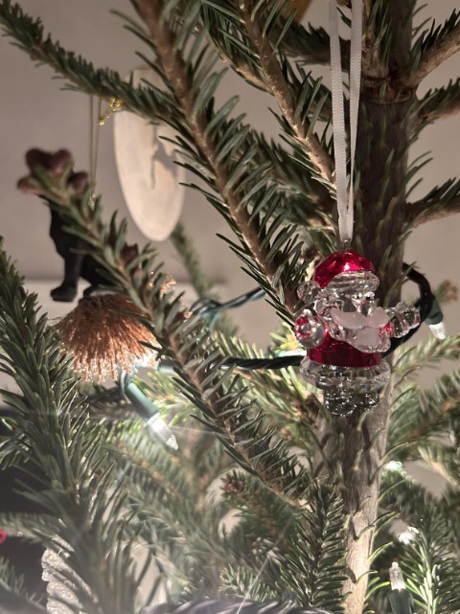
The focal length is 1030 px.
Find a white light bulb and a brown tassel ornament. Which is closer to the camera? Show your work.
White light bulb: pixel (162, 431), depth ~ 35.8 cm
Brown tassel ornament: pixel (106, 337), depth ~ 42.3 cm
Compare the depths: 35.8 < 42.3
Answer: white light bulb
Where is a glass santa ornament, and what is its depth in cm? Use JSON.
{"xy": [348, 332], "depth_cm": 38.9}
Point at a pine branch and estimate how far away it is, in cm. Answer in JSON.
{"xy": [194, 357], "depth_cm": 35.1}
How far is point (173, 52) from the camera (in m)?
0.290
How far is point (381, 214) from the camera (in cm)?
42.9
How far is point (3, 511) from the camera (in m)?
0.304
